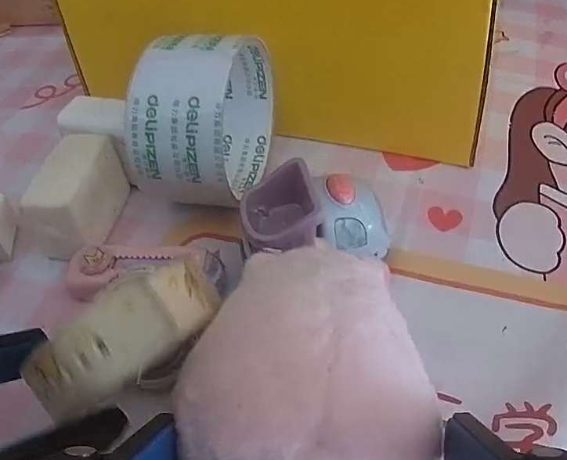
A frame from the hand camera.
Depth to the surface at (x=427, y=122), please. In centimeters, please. 28.6
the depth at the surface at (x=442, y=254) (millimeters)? 259
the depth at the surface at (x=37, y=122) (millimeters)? 373
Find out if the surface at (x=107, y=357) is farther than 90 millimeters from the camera Yes
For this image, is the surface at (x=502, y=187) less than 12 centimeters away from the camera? No
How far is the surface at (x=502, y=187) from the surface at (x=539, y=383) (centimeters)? 11.4
